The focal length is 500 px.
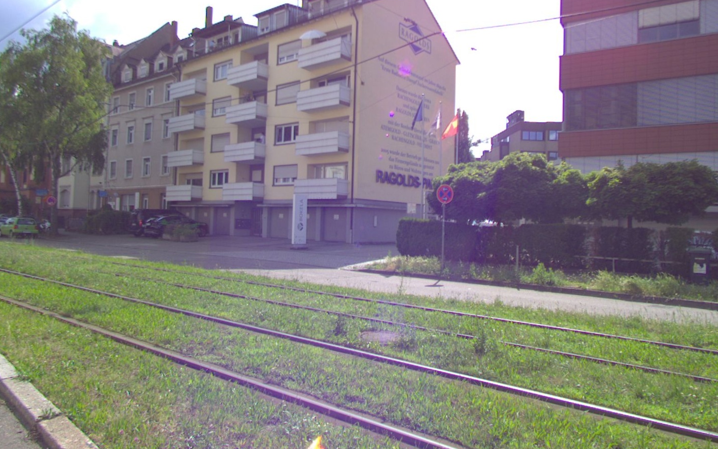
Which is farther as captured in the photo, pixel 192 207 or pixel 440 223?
pixel 192 207

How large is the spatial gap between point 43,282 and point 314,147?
2194 cm

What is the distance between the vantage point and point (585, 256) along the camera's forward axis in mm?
16855

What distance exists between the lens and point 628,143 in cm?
2943

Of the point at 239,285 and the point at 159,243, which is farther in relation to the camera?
the point at 159,243

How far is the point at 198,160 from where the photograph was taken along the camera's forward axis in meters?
40.7

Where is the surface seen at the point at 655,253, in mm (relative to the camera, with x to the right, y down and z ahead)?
(9147, 866, 15548)

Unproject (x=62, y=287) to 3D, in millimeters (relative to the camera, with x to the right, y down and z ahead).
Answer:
(-5807, 1189, 9980)

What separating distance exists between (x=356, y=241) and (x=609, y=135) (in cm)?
1640

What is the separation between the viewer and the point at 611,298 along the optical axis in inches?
495

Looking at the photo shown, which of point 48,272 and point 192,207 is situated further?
point 192,207

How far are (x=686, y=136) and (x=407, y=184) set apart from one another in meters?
16.7

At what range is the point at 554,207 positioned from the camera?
17814mm

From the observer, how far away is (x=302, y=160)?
110ft

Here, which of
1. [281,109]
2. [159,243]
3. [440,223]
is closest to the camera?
[440,223]

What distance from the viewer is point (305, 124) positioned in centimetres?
3350

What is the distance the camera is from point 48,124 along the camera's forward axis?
108ft

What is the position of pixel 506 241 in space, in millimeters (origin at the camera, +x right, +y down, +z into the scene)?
(5395, 609, 18476)

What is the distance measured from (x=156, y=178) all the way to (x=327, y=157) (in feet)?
68.2

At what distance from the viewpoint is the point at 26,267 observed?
45.4 ft

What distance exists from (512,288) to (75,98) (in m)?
37.5

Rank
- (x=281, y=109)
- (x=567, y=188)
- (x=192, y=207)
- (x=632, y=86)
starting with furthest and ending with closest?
(x=192, y=207) → (x=281, y=109) → (x=632, y=86) → (x=567, y=188)

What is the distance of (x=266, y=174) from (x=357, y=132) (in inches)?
340
